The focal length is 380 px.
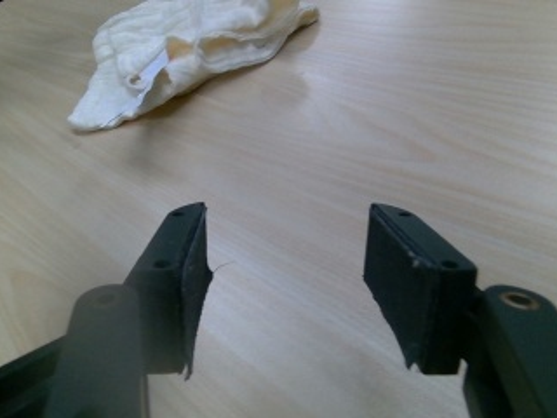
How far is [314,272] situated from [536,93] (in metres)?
0.160

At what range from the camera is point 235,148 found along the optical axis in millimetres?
220

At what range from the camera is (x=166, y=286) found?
0.068m

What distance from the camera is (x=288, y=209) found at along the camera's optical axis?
185mm

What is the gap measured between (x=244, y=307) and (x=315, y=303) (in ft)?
0.096

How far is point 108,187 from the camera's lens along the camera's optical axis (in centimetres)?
21.6

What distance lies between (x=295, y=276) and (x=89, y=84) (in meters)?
0.247

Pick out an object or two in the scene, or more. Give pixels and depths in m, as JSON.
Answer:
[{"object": "cloth", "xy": [190, 42], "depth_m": 0.264}]

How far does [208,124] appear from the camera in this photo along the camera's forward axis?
24.0 cm

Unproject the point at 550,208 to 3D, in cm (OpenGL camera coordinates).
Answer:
(11.4, 0.0, -16.6)

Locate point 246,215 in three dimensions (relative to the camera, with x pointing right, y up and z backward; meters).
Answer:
(-0.016, -0.003, -0.188)

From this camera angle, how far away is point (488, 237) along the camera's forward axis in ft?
0.527

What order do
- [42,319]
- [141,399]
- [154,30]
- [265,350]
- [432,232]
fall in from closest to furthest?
1. [141,399]
2. [432,232]
3. [265,350]
4. [42,319]
5. [154,30]

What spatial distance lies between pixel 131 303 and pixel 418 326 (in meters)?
0.055

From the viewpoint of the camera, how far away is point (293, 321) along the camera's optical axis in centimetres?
14.9

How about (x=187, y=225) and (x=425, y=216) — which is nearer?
(x=187, y=225)

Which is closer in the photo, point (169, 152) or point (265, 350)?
point (265, 350)

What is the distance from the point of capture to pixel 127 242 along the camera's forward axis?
187mm
